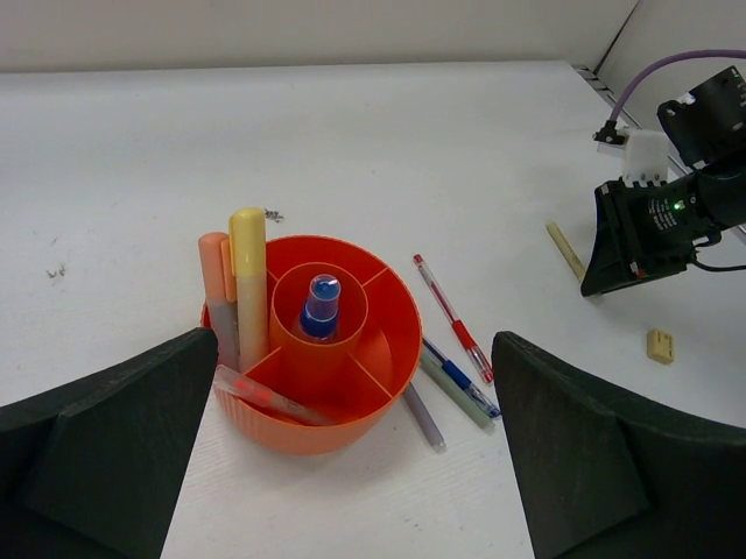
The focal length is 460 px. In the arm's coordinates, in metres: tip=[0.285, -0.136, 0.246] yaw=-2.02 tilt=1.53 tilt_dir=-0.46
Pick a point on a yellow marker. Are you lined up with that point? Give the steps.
Yellow marker: pixel (247, 230)
Going straight down, the gripper lands at: (291, 495)
Error right in the image ≈ -0.052 m
Error up in the image ≈ 0.117 m
Image right, in the arm's axes = (cos(yaw), sin(yaw)) = (cos(-2.02), sin(-2.02)) = (-0.434, -0.901)
Image up, in the arm's axes = (-sin(yaw), cos(yaw)) = (0.901, -0.434)
Move = error right · image right + error up · image up = -0.052 · (-0.434, -0.901) + 0.117 · (0.901, -0.434) = (0.128, -0.004) m
New position = tip + move = (0.285, -0.136) + (0.128, -0.004) = (0.413, -0.140) m
Distance to move = √(0.128² + (-0.004)²) = 0.128 m
Lined up (within 0.02 m)? 0.128 ≥ 0.02, so no
